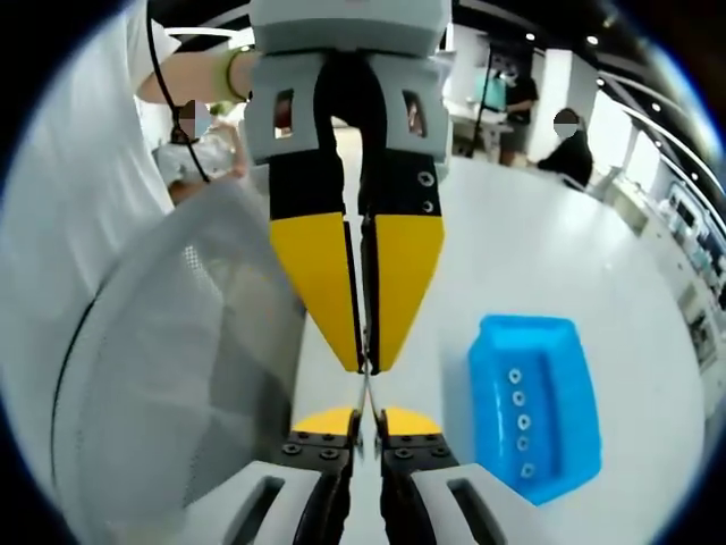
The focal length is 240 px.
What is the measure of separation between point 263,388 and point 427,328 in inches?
7.03

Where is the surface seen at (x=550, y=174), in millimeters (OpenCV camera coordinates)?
(1353, -845, 1218)

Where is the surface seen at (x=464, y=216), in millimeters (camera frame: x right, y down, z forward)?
(176, -131, 391)

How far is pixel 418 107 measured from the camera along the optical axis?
68mm

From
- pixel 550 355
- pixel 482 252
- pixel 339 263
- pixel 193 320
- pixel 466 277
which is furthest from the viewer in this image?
pixel 482 252

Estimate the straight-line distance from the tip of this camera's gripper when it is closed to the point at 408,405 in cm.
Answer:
8.9

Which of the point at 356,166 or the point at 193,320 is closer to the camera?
the point at 193,320

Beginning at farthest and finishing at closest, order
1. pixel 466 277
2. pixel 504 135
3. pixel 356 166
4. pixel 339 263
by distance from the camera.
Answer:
pixel 504 135 > pixel 356 166 > pixel 466 277 > pixel 339 263

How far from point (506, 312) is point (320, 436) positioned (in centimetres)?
26.7

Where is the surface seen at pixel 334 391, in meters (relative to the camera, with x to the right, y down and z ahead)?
(-0.029, 0.092, 0.204)

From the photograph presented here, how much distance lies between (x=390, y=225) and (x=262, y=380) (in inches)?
8.19

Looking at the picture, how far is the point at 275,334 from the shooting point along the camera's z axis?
0.782 ft

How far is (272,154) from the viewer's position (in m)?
0.063

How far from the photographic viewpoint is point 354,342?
6.9cm

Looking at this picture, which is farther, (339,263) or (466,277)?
(466,277)

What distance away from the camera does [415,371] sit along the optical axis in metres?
0.216

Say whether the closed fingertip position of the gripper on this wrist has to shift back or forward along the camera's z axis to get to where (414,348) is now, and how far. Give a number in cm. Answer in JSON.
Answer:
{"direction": "forward", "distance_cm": 10.7}

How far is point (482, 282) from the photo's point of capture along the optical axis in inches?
11.44

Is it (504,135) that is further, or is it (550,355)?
(504,135)

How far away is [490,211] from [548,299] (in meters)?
0.216

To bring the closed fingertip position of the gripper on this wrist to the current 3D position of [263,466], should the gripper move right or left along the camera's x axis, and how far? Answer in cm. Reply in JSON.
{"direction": "left", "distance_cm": 3.4}

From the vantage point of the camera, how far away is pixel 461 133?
6.594 ft

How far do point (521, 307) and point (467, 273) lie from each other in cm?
8.7

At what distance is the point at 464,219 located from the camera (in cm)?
38.3

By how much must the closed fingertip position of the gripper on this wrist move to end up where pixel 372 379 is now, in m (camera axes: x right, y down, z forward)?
(0.002, 0.022, 0.086)

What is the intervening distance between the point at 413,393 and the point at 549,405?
156 millimetres

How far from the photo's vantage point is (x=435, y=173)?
71 mm
